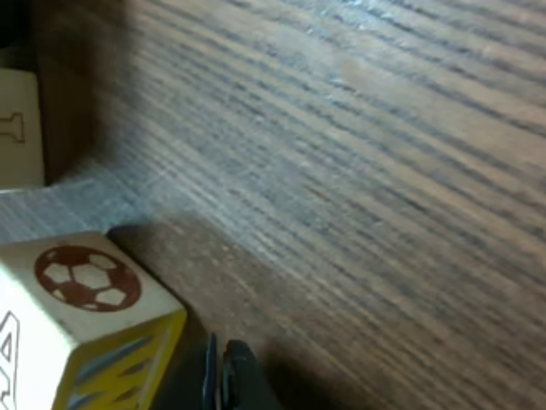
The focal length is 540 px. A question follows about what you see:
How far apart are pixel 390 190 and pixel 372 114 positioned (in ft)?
0.041

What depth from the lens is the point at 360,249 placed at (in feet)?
0.296

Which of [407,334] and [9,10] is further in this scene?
[9,10]

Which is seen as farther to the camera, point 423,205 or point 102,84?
point 102,84

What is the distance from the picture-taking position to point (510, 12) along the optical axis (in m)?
0.075

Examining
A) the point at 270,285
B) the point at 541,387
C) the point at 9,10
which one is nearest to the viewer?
the point at 541,387

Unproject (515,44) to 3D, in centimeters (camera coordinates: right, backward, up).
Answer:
(3.3, -7.5, 2.2)

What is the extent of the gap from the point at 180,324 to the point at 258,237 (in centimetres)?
2.7

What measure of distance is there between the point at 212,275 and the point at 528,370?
5.5 centimetres

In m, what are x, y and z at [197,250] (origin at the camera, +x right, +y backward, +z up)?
(-0.015, -0.109, -0.009)

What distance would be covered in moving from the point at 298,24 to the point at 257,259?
4.3 centimetres

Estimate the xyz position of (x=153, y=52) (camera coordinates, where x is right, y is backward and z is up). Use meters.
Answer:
(-0.025, -0.110, 0.032)

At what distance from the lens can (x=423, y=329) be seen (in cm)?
8.6

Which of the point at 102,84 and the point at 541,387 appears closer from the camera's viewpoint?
the point at 541,387

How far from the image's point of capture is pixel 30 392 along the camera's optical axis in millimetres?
94

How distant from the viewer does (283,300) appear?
9.9 cm

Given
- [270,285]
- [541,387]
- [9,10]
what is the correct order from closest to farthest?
1. [541,387]
2. [270,285]
3. [9,10]

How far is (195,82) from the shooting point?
0.344 ft

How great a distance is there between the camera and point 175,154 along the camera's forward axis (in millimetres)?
109

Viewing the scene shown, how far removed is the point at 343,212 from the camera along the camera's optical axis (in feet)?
0.299

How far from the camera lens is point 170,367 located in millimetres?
114

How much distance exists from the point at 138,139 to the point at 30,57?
46 mm
